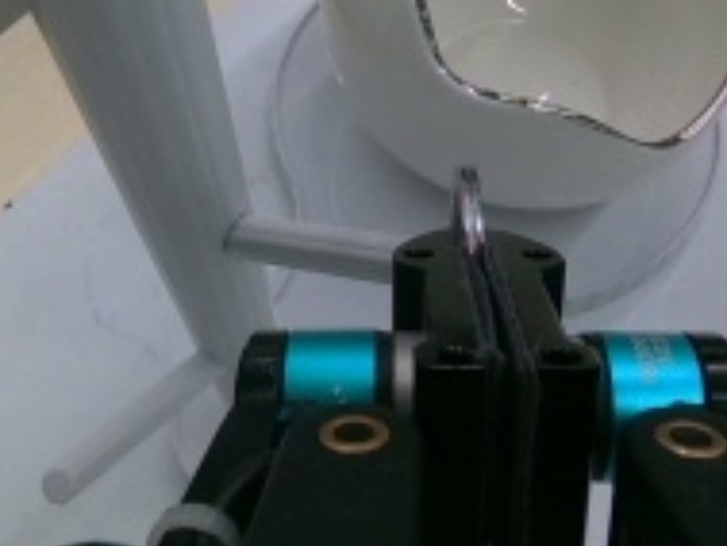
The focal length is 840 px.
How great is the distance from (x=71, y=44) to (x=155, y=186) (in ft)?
0.098

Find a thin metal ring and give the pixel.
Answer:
(467, 209)

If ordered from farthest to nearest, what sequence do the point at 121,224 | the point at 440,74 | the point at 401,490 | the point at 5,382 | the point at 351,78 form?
the point at 121,224, the point at 5,382, the point at 351,78, the point at 440,74, the point at 401,490

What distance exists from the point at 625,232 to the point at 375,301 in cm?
8.9

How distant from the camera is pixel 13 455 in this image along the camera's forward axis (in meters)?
0.262

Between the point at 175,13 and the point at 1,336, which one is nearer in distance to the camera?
the point at 175,13

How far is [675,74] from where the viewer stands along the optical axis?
270 mm

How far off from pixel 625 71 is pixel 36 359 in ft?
0.729

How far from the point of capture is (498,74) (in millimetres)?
289

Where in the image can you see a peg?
(317, 251)

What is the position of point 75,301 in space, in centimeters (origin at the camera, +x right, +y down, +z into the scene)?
(-9.8, 1.0, 28.6)

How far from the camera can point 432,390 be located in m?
0.083

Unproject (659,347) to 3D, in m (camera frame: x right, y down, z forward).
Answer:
(0.032, 0.008, 0.089)

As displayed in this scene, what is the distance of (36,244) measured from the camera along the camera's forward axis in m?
0.295

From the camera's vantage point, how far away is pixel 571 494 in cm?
8.4

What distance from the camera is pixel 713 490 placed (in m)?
0.064

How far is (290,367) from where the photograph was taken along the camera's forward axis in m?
0.091

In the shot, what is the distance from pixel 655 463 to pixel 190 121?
0.075 m

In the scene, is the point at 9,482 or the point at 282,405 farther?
the point at 9,482
